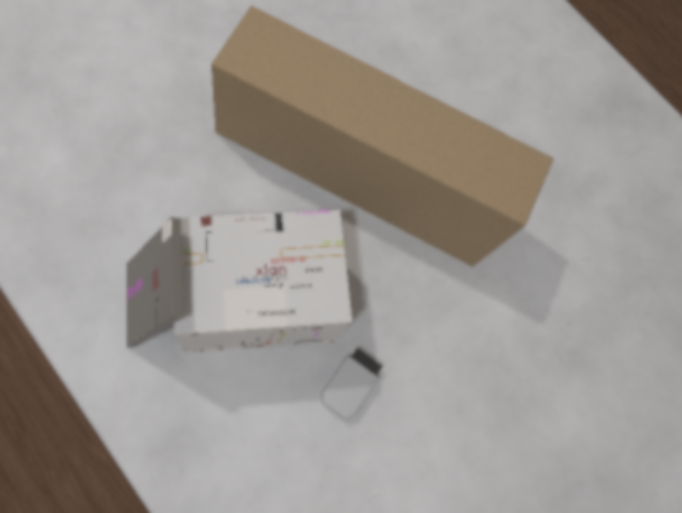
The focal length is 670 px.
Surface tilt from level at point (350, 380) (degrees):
0
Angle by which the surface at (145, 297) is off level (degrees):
67
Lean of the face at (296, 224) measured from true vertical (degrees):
90
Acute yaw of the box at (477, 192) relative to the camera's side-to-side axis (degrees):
27
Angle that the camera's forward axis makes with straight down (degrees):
18
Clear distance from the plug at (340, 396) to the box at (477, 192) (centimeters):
9.8
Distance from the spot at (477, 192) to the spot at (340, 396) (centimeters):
16.5
